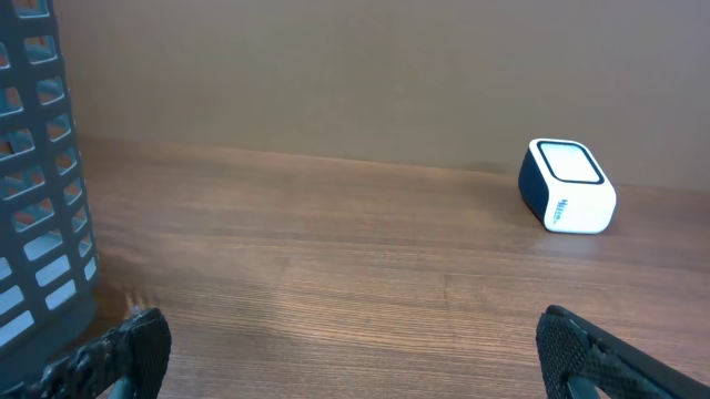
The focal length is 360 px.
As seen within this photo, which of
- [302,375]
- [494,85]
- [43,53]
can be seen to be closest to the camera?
[43,53]

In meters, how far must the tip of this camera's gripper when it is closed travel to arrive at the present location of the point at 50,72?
0.227

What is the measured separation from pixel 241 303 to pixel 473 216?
315 millimetres

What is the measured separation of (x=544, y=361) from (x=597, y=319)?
316 millimetres

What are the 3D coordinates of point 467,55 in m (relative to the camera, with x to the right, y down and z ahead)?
(0.163, -0.211, 0.524)

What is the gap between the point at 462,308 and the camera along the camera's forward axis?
0.338 m

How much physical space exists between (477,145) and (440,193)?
125mm

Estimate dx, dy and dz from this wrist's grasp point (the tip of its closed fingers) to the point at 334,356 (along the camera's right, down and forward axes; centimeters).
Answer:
(-1.6, 8.9, 18.8)

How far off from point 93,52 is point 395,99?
0.471 metres

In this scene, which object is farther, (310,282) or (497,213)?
(497,213)

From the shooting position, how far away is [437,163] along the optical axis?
61.4 centimetres

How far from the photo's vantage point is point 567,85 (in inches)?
21.22

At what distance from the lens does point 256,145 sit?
2.023 ft

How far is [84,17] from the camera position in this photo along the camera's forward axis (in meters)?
0.523

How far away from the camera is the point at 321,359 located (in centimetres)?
27.9

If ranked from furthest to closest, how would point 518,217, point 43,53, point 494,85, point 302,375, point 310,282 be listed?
point 494,85 → point 518,217 → point 310,282 → point 302,375 → point 43,53

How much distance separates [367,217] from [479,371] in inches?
9.03

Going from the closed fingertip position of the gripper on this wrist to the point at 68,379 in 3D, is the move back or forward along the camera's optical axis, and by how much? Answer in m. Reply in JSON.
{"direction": "back", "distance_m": 0.033}

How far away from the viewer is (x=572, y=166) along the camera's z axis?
18.48 inches

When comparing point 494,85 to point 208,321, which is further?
point 494,85

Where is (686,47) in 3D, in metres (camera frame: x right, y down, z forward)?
(0.465, -0.216, 0.503)

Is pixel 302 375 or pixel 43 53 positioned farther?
pixel 302 375

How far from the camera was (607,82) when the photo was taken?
53.4 centimetres

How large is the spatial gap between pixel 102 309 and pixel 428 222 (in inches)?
13.99

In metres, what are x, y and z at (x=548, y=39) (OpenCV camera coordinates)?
(0.274, -0.229, 0.507)

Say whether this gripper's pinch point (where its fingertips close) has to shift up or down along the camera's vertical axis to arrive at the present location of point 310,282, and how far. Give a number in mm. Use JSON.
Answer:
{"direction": "down", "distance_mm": 46}

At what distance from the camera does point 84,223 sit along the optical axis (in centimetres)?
25.3
